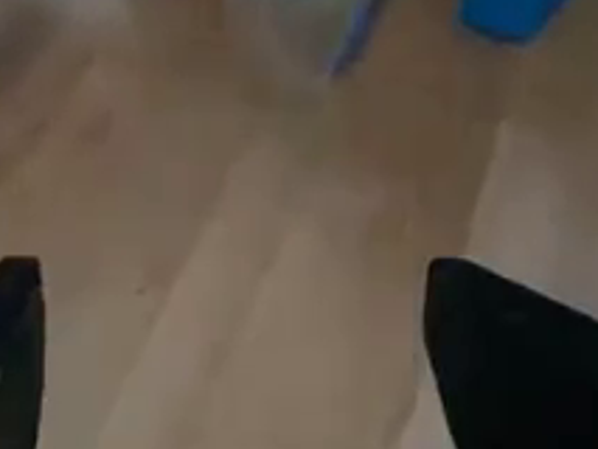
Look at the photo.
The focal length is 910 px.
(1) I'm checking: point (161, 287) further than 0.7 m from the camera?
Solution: no
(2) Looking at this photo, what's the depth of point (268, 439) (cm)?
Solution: 41.7
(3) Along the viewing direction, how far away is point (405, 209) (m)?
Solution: 0.488
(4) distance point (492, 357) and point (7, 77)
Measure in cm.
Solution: 54.1
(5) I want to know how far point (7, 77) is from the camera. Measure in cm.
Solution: 58.0
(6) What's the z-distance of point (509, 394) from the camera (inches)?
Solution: 3.7
